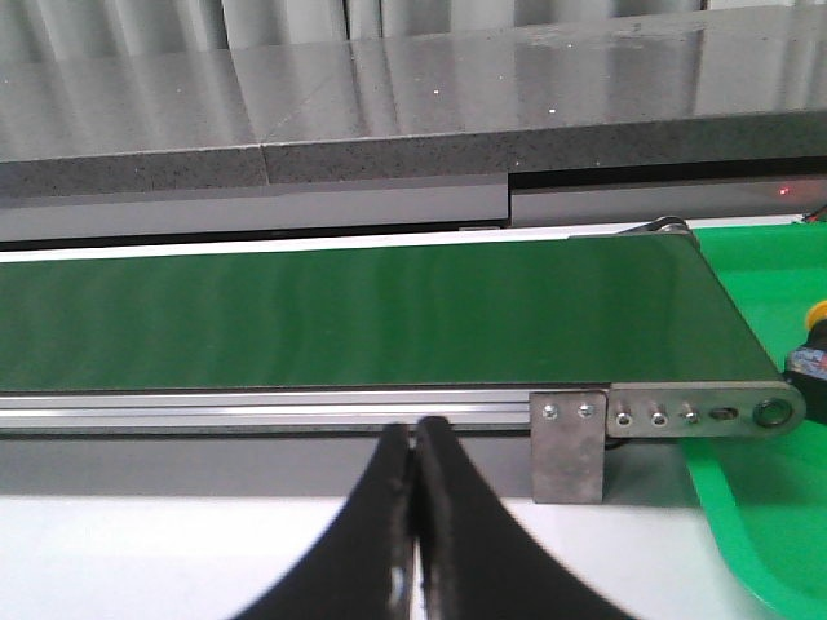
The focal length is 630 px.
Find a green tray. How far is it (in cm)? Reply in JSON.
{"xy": [756, 505], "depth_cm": 30.5}
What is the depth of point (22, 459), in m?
0.386
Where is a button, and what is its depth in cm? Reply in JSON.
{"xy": [818, 315], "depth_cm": 39.4}
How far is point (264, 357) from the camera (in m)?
0.332
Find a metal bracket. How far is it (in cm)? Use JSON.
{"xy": [569, 447], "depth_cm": 30.2}
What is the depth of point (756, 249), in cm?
48.7
